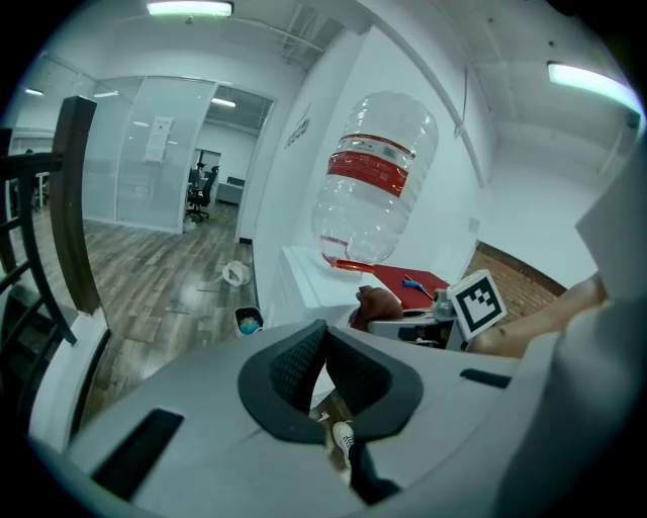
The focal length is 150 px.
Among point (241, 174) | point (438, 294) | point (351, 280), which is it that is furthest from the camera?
point (241, 174)

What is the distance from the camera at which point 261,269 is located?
48.85 inches

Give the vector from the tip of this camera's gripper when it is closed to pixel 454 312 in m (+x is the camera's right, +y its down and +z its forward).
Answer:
(0.155, 0.018, 0.040)

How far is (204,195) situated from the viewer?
8.400 ft

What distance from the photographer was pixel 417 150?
0.817ft

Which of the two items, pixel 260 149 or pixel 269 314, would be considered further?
pixel 260 149

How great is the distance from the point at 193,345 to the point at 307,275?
1.00 metres

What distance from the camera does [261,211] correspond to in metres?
1.74

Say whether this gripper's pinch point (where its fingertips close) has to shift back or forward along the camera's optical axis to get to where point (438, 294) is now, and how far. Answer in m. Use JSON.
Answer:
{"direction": "forward", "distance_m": 0.094}

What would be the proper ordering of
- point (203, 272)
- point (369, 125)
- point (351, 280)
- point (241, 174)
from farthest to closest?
point (241, 174) > point (203, 272) > point (351, 280) > point (369, 125)

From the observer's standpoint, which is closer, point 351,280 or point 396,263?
point 351,280

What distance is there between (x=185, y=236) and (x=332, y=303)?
2624mm

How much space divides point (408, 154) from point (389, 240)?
187mm

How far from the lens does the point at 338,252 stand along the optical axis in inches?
13.49

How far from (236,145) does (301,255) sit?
5182 millimetres

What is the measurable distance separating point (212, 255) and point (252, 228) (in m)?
0.76

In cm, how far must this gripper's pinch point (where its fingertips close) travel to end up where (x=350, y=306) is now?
19.3

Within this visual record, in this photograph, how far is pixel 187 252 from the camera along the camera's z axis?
5.000 feet

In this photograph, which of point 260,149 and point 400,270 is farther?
point 260,149

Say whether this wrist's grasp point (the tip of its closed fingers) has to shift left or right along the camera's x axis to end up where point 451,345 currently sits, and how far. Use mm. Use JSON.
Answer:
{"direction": "right", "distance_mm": 149}

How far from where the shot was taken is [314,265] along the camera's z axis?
38.5 cm

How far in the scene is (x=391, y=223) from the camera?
1.006 ft

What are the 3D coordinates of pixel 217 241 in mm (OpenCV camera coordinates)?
(-1630, -216, 2083)

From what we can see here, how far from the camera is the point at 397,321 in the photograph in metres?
0.20

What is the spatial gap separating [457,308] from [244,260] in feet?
6.89

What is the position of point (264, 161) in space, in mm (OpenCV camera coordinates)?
(-845, -1343, 1905)

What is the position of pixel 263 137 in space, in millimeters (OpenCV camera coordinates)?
(-858, -1689, 1779)
